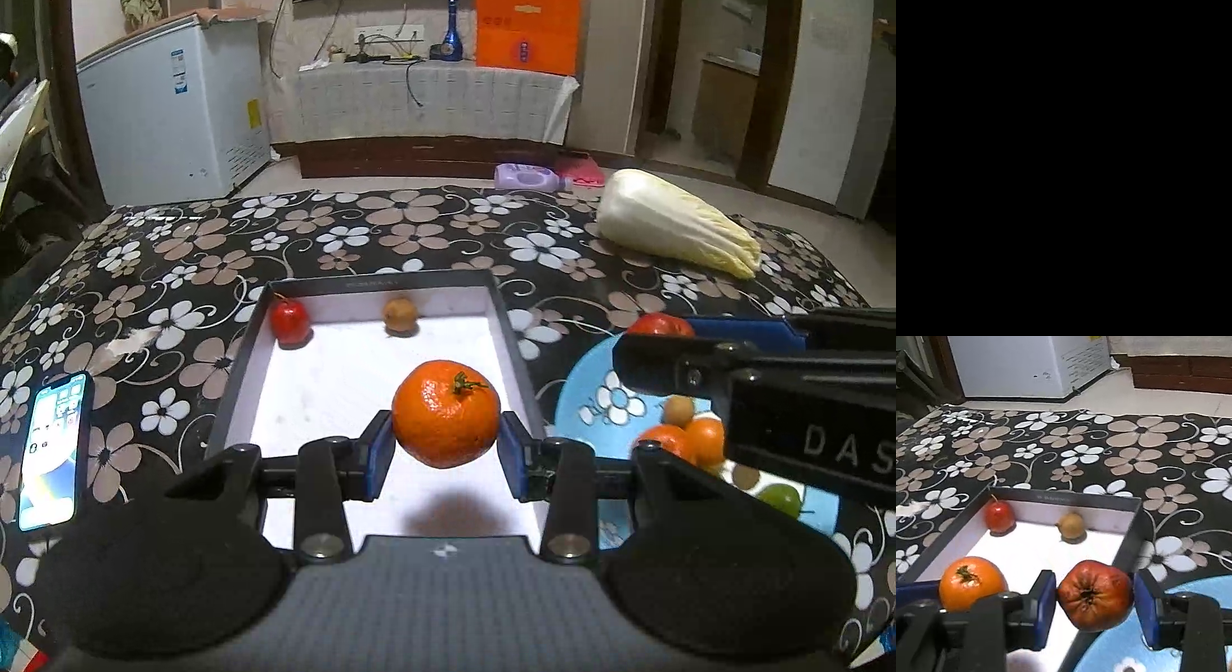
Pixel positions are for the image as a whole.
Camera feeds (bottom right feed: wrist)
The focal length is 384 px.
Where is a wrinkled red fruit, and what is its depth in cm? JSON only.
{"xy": [1094, 594], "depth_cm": 13.2}
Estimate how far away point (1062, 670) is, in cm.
20.7
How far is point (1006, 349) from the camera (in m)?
1.972
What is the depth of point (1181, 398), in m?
1.781
